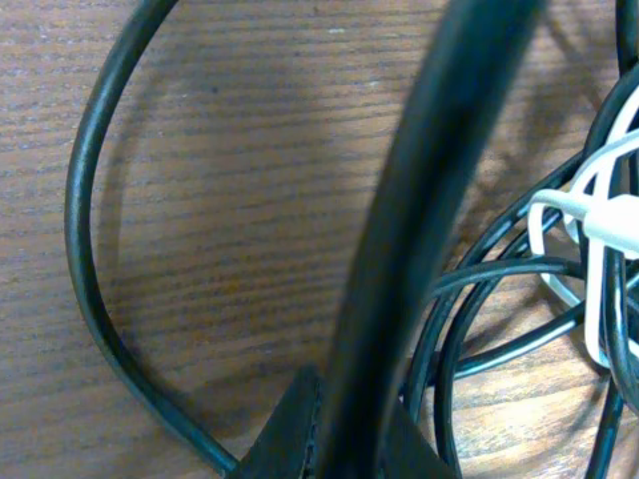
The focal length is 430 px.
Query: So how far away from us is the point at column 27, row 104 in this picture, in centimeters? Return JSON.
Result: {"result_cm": 10}
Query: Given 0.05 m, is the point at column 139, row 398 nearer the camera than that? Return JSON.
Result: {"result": false}
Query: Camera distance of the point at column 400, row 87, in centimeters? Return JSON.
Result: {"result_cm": 12}
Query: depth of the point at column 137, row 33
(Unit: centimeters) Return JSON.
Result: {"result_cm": 11}
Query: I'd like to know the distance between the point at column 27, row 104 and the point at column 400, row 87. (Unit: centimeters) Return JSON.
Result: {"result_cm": 9}
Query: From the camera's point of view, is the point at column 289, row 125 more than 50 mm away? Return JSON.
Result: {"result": true}
